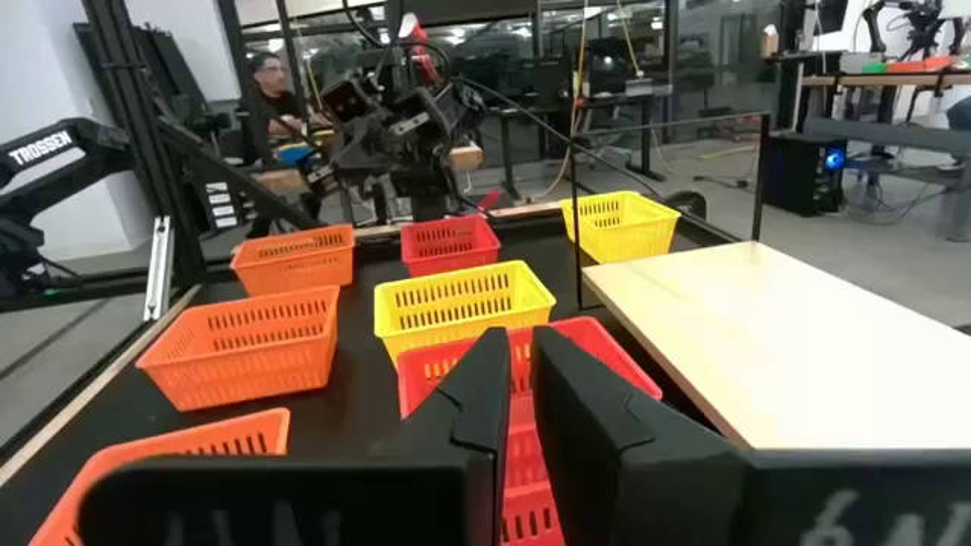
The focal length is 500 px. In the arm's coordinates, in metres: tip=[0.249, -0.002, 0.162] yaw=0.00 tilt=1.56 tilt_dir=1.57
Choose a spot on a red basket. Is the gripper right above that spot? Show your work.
Red basket: pixel (531, 520)
Going straight down, the gripper lands: below the picture
Offset right in the picture: about -0.001 m
Offset up in the picture: about 0.081 m
Picture right, in the arm's axes = (cos(yaw), sin(yaw)) = (cos(0.00), sin(0.00)) = (1.000, 0.000)
Picture up, in the arm's axes = (-sin(yaw), cos(yaw)) = (0.000, 1.000)
Move = offset right * picture right + offset up * picture up = -0.001 * (1.000, 0.000) + 0.081 * (0.000, 1.000) = (-0.001, 0.081) m
Target = tip + move = (0.249, -0.002) + (-0.001, 0.081) = (0.248, 0.079) m
Length of the move = sqrt((-0.001)^2 + 0.081^2) = 0.081 m
Lined up (within 0.02 m)? 0.081 >= 0.02, so no
